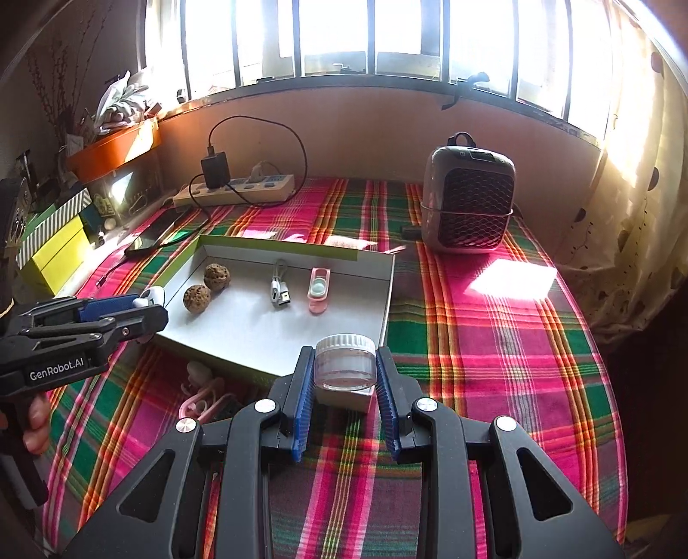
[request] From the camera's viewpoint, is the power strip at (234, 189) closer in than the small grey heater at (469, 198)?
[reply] no
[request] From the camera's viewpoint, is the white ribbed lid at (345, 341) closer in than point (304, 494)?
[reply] yes
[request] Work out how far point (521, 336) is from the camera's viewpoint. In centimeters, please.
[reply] It's 21.9 cm away.
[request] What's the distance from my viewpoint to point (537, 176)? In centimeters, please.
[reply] Somewhere near 41.1 cm.
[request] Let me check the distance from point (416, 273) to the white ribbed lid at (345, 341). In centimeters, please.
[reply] About 20.2 cm apart.
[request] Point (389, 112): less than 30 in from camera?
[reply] yes
